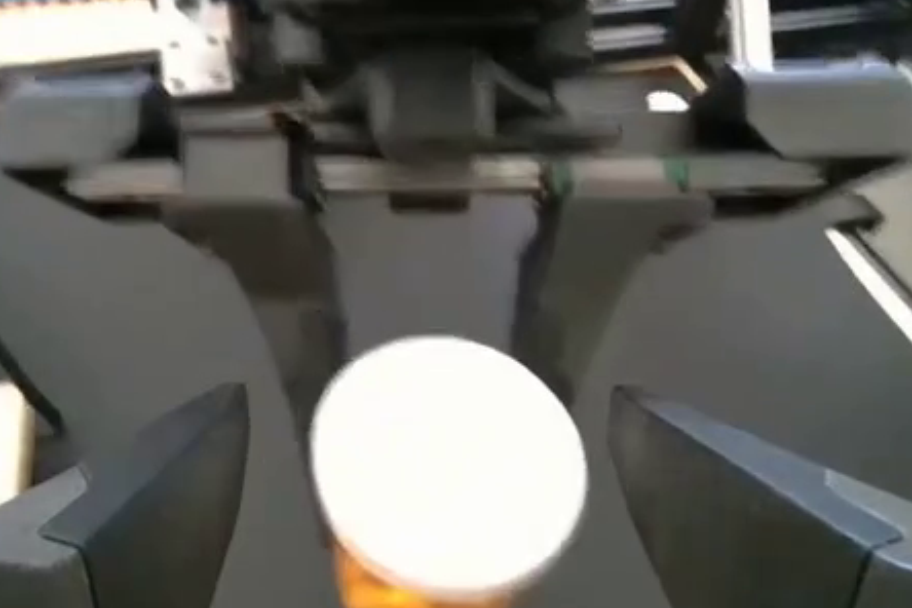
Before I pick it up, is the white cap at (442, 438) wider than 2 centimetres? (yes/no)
Yes.
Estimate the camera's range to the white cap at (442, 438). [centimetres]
~11.1 centimetres.
